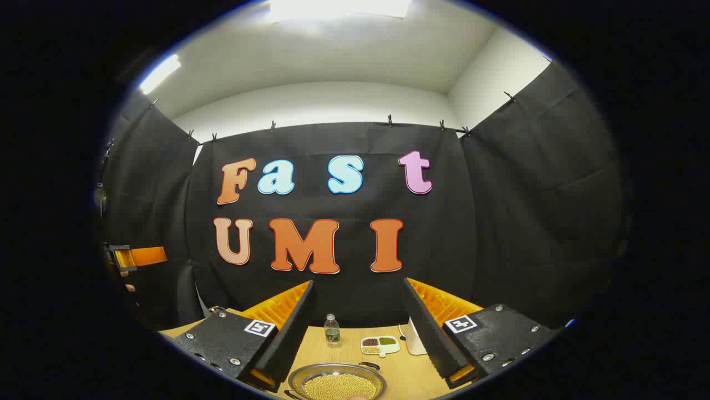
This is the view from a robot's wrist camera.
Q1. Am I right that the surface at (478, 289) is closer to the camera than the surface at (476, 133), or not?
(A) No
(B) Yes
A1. B

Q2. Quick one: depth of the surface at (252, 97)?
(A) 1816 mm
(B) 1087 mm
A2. A

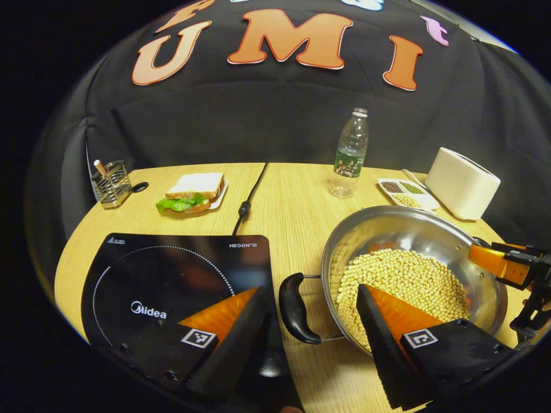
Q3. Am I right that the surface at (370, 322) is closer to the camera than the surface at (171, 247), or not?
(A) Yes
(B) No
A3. A

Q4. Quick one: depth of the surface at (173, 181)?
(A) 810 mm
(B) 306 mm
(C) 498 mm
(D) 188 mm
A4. C

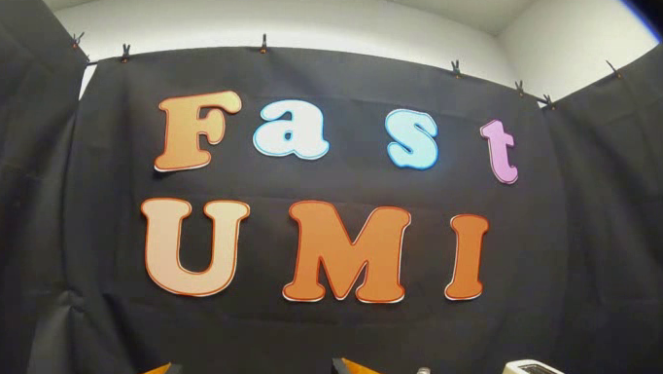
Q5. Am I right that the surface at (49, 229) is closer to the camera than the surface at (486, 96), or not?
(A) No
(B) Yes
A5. B

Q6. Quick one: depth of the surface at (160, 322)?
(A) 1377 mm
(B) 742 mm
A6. B

